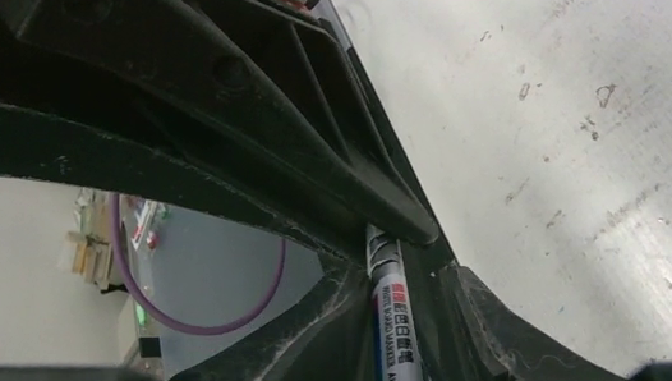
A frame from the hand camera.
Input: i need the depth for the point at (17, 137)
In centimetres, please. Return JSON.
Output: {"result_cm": 12.8}
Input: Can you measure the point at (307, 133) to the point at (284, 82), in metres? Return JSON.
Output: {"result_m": 0.032}
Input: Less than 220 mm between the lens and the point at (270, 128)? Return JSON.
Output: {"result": true}
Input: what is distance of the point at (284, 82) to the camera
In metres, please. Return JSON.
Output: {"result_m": 0.172}
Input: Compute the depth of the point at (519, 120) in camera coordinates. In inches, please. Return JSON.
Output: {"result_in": 14.0}
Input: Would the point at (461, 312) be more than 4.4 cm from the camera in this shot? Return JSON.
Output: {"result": true}
